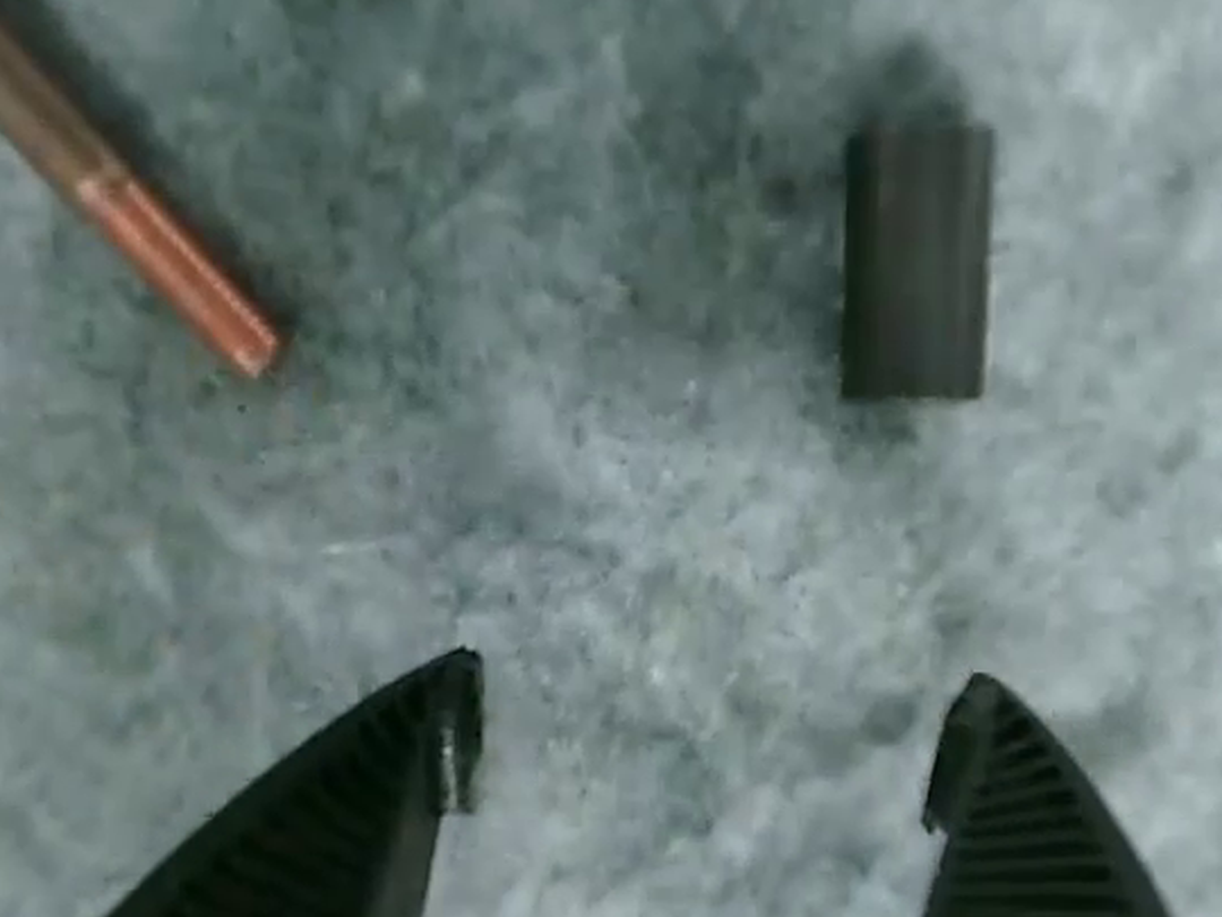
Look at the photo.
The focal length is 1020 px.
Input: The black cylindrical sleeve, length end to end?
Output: 3.3 cm
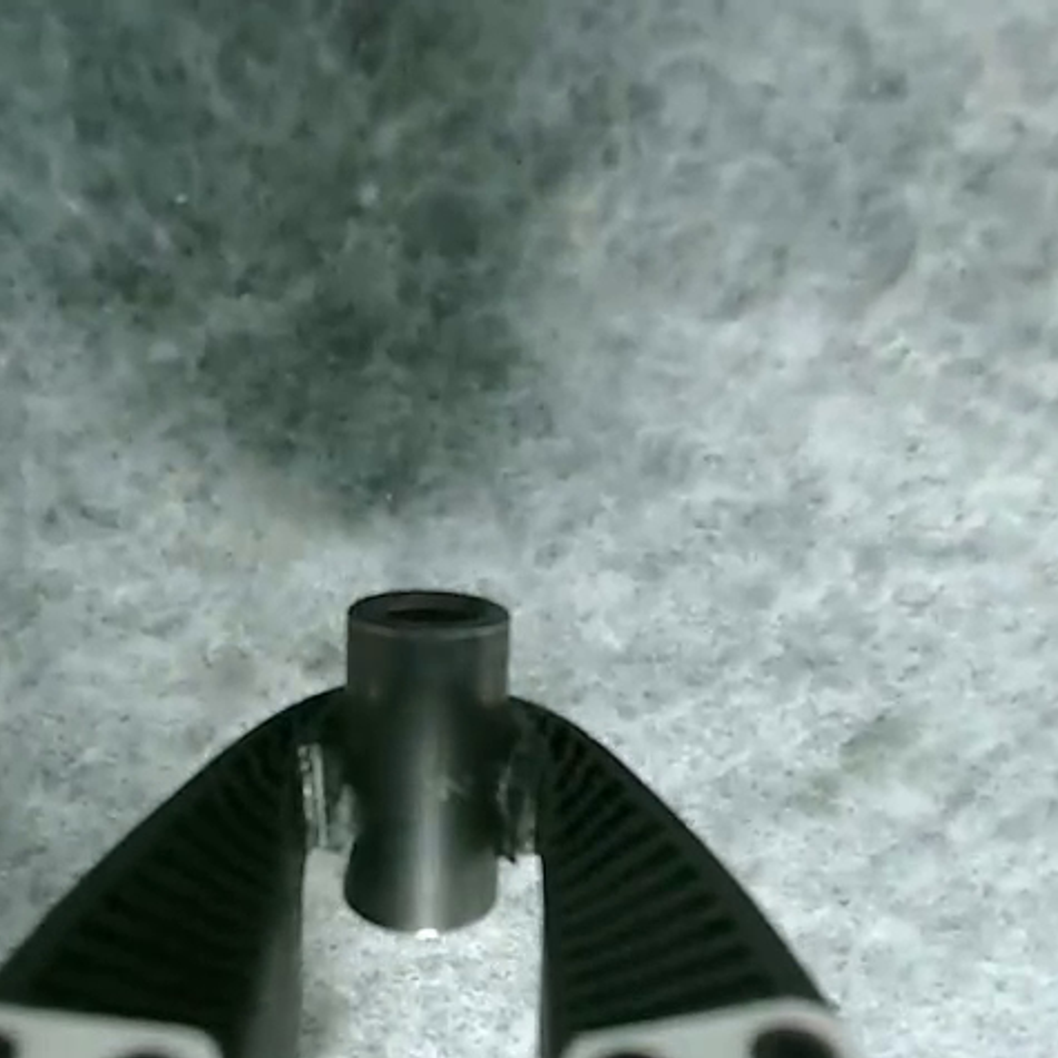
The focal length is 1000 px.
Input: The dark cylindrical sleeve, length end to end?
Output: 3.7 cm
